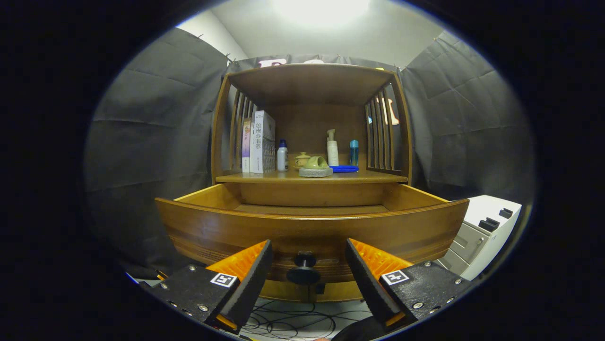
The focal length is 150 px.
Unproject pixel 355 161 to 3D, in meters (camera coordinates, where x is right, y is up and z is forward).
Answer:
(0.203, 0.071, 0.615)

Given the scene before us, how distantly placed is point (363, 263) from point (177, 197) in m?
1.000

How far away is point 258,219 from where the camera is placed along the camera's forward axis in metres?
0.151

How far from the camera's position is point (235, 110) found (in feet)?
1.490

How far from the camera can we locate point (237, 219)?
0.501 feet

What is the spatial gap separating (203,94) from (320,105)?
35.83 inches

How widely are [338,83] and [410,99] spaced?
3.464 feet

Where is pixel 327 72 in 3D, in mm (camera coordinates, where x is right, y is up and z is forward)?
(69, 384, 387)

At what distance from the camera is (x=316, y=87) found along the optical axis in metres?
0.503

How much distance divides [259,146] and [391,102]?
1.158 m

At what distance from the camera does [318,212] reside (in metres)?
0.436

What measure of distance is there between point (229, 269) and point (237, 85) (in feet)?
1.965

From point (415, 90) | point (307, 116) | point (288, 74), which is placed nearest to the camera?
point (288, 74)

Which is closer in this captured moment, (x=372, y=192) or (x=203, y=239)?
(x=203, y=239)

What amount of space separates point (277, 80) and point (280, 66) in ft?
0.287

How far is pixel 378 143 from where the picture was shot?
541mm

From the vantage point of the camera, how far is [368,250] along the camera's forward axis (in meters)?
0.115

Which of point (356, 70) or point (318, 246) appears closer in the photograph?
point (318, 246)

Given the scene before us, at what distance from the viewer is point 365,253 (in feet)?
0.368

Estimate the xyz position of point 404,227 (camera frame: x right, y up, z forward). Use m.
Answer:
(0.115, -0.068, 0.147)

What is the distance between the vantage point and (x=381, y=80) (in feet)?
1.275

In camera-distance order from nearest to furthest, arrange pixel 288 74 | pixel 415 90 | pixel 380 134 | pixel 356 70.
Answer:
1. pixel 356 70
2. pixel 288 74
3. pixel 380 134
4. pixel 415 90

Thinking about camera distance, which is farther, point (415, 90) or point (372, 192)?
point (415, 90)
